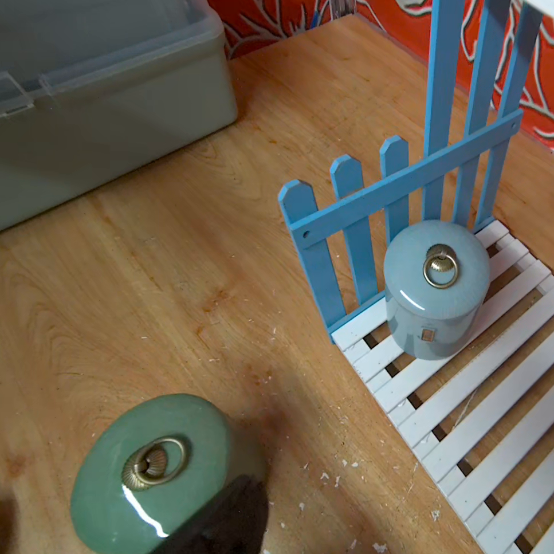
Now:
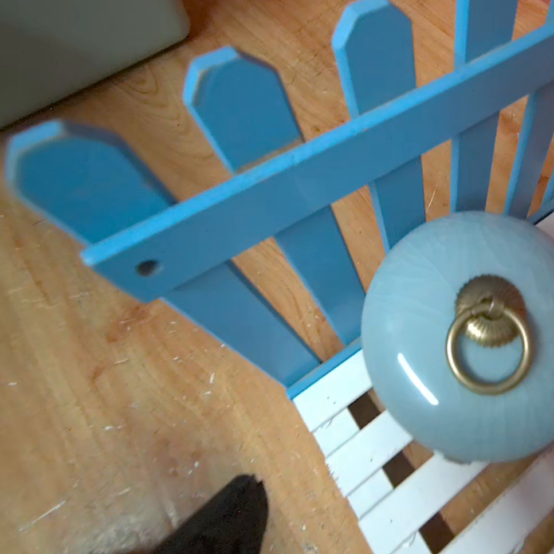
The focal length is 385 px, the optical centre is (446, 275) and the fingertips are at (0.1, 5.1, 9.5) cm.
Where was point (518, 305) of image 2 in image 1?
[453, 255]
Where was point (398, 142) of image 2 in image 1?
[400, 188]
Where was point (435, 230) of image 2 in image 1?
[415, 227]
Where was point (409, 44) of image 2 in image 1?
[406, 153]
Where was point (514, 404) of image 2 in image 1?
[451, 293]
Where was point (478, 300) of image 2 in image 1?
[435, 252]
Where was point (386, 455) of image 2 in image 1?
[387, 361]
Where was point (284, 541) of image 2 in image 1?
[327, 415]
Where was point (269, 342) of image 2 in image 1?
[328, 290]
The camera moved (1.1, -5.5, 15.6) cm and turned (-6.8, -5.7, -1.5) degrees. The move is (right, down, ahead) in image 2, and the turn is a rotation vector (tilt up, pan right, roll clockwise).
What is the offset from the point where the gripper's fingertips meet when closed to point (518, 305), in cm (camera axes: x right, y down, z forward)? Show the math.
In image 1: (453, 255)
Lens distortion: small
Corrected for the turn = (453, 255) rotated by (6.8, 5.7, 1.5) degrees = (493, 209)
Parallax in y = 209 - 305 = -96 px
Pixels from centre = 209 - 275 = -66 px
Depth = (focal length × move down - pixels from centre × move ahead) / parallax = (385 × (-5.5) - (-66) × 15.6) / (-96) = (-2117.5 - (-1029.6)) / (-96) = -1087.9 / (-96) = 11.3 cm
Right of the camera = (x - centre x) × depth / focal length = (518 - 446) × 11.3 / 385 = 2.1 cm
Down from the camera = (y - centre y) × depth / focal length = (305 - 275) × 11.3 / 385 = 0.9 cm
Offset = (right, down, depth) - fingertips = (2.1, 0.9, 11.3) - (0.1, 5.1, 9.5) = (2.0, -4.2, 1.8) cm
Between the fingers? no
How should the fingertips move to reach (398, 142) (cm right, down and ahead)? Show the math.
In image 1: (400, 188)
Lens distortion: small
Corrected for the turn = (400, 188) rotated by (6.8, 5.7, 1.5) degrees = (441, 138)
Parallax in x = 441 - 398 = 43 px
Pixels from centre = 441 - 446 = -5 px
Depth = (focal length × move right - pixels from centre × move ahead) / parallax = (385 × 1.1 - (-5) × 15.6) / 43 = (423.5 - (-78)) / 43 = 501.5 / 43 = 11.7 cm
Right of the camera ≈ -1.5 cm
Down from the camera ≈ -3.8 cm
Offset = (right, down, depth) - fingertips = (-1.5, -3.8, 11.7) - (0.1, 5.1, 9.5) = (-1.6, -8.9, 2.2) cm
Between the fingers? no
